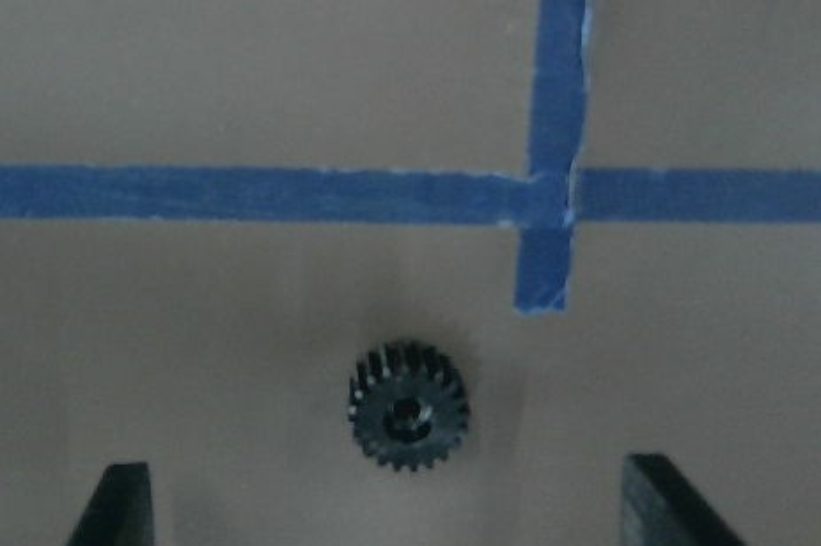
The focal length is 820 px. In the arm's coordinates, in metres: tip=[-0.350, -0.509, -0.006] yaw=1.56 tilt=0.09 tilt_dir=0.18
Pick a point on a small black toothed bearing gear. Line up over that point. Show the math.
Small black toothed bearing gear: pixel (408, 410)
Going straight down, the gripper lands at: (380, 478)
Error right in the picture ≈ 0.005 m
Error up in the picture ≈ 0.018 m
Picture right, in the arm's axes = (cos(yaw), sin(yaw)) = (cos(1.56), sin(1.56)) = (0.011, 1.000)
Picture up, in the arm's axes = (-sin(yaw), cos(yaw)) = (-1.000, 0.011)
Move = error right × picture right + error up × picture up = 0.005 × (0.011, 1.000) + 0.018 × (-1.000, 0.011) = (-0.018, 0.005) m
Goal = tip + move = (-0.350, -0.509) + (-0.018, 0.005) = (-0.368, -0.504) m
Distance to move = √((-0.018)² + 0.005²) = 0.019 m
Lined up before the move (within 0.02 m)? 0.019 < 0.02, so yes
